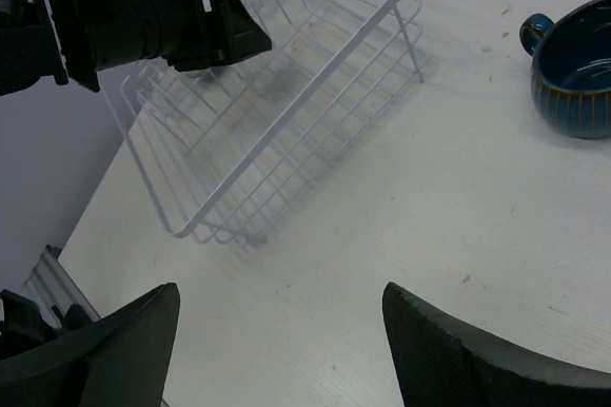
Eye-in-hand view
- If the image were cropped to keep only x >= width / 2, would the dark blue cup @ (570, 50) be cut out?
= no
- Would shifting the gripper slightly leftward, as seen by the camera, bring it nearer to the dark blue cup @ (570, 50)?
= no
